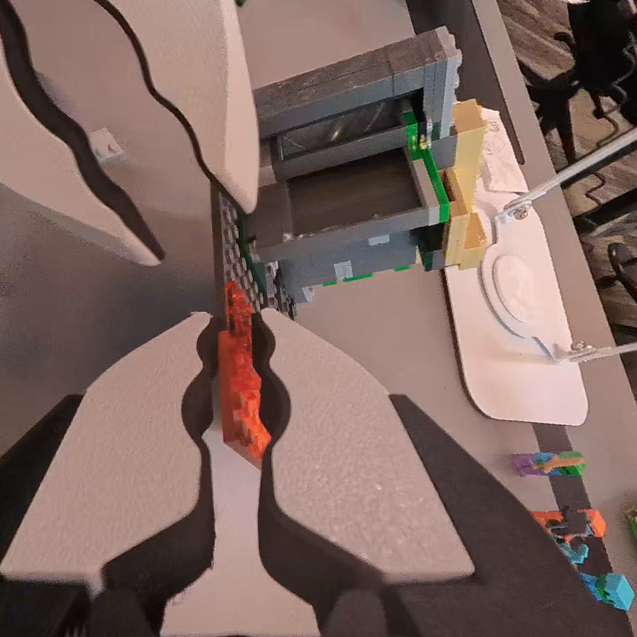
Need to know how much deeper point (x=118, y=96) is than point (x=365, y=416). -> 0.165 meters
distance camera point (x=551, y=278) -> 0.497 meters
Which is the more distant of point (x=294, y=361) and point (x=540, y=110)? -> point (x=540, y=110)
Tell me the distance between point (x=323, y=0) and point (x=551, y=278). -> 0.324 meters
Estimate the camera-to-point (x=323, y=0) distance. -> 0.421 meters
